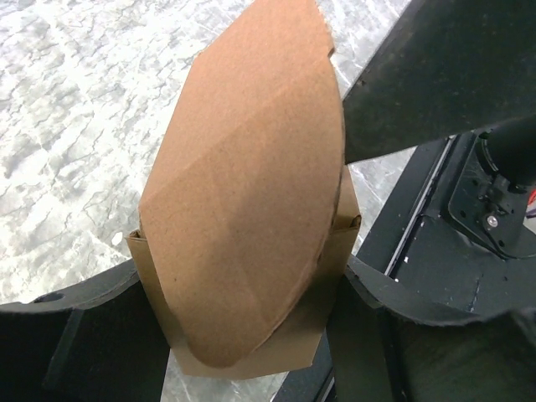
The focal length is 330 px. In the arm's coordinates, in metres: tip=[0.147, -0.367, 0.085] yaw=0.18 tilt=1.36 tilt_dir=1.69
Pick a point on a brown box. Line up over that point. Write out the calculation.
Brown box: at (240, 250)
Where the gripper would land: (253, 242)
Gap right in the image ≈ -0.017 m
Gap up in the image ≈ -0.024 m
Image right, in the arm's axes = (cos(yaw), sin(yaw)) = (cos(0.18), sin(0.18)) = (0.984, 0.179)
Image up, in the arm's axes = (-sin(yaw), cos(yaw)) = (-0.179, 0.984)
Move = gap right * image right + gap up * image up = -0.017 * (0.984, 0.179) + (-0.024) * (-0.179, 0.984) = (-0.012, -0.027) m
Target = tip + move = (0.147, -0.367) + (-0.012, -0.027) = (0.135, -0.394) m
Length of the move = sqrt((-0.012)^2 + (-0.027)^2) = 0.030 m
Lined up before moving (within 0.02 m)? 0.030 >= 0.02, so no
